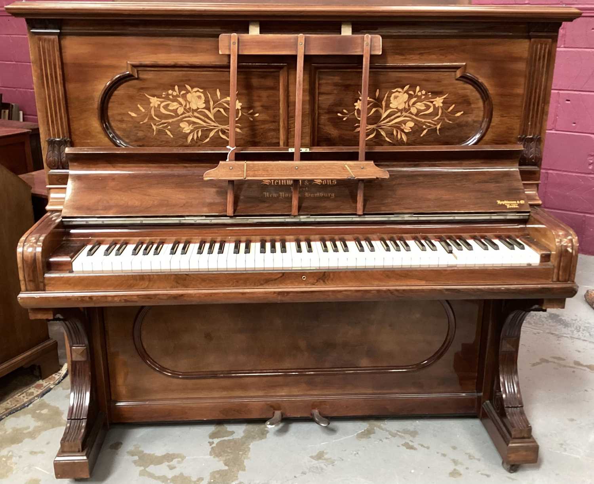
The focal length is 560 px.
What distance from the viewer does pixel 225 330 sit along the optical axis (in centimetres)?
223

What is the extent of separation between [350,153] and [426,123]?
317 millimetres

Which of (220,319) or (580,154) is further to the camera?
(580,154)

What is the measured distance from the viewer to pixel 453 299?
6.90 ft

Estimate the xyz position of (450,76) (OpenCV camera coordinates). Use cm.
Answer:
(56, -61, 205)

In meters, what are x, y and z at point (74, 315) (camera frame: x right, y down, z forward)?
(-0.80, 0.26, 2.00)

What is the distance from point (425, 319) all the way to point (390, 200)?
1.79 ft

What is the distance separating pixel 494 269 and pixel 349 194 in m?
0.56

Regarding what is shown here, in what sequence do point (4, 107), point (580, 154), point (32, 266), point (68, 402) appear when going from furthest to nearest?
point (4, 107)
point (580, 154)
point (68, 402)
point (32, 266)

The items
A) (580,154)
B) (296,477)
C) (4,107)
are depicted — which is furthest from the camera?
(4,107)

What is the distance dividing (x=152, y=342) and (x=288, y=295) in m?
0.70

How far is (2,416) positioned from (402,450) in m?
1.69

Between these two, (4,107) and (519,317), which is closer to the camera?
(519,317)

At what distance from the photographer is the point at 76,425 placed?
81.9 inches

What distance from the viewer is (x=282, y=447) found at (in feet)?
7.33

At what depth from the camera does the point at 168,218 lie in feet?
6.48

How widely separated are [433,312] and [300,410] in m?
0.69

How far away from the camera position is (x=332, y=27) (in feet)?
6.45

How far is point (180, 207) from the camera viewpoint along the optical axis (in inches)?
77.9

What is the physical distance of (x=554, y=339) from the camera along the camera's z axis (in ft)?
10.1

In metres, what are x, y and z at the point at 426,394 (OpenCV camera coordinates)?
(0.55, 0.64, 2.37)

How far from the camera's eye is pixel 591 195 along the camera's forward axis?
3789mm
